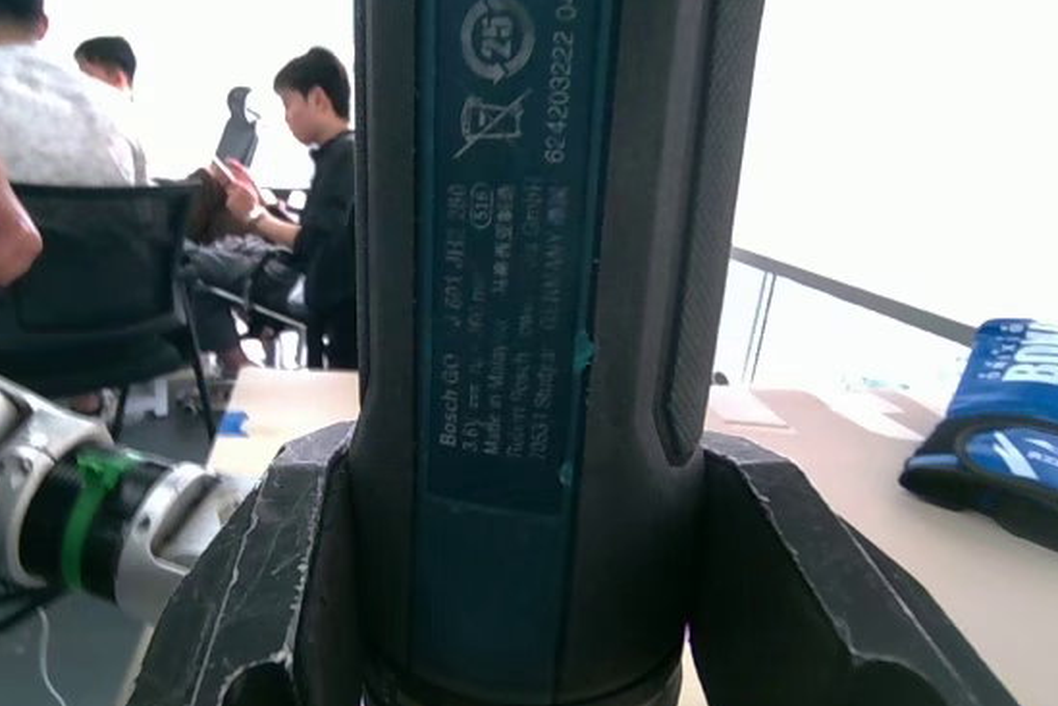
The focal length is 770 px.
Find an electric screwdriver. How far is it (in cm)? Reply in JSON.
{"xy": [554, 112], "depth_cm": 6.0}
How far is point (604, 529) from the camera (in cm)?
7.1
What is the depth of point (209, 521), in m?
0.269
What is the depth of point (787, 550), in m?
0.064
